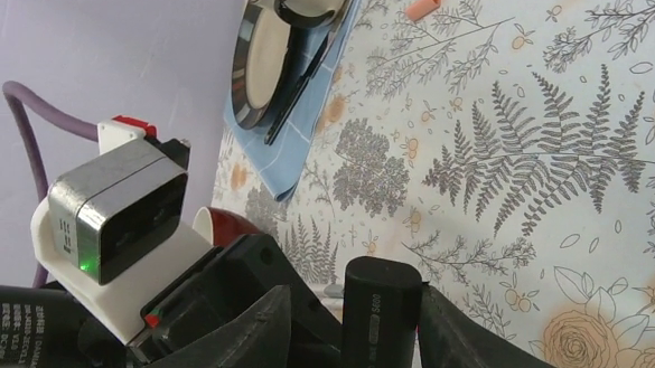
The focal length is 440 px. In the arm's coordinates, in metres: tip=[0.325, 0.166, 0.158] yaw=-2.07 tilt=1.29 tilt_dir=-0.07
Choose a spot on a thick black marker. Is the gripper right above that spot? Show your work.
Thick black marker: at (382, 294)
Spot straight below the gripper: (354, 295)
Offset right in the image ≈ 0.010 m
Offset up in the image ≈ 0.000 m
Image right, in the arm's axes = (cos(yaw), sin(yaw)) = (cos(-2.07), sin(-2.07)) = (-0.479, -0.878)
Image up, in the arm's axes = (-sin(yaw), cos(yaw)) = (0.878, -0.479)
Move = offset right * image right + offset up * image up = 0.010 * (-0.479, -0.878) + 0.000 * (0.878, -0.479) = (-0.005, -0.009) m
Target = tip + move = (0.325, 0.166) + (-0.005, -0.009) = (0.320, 0.157) m
Distance to move = sqrt((-0.005)^2 + (-0.009)^2) = 0.010 m
Lined up (within 0.02 m)? 0.010 < 0.02, so yes
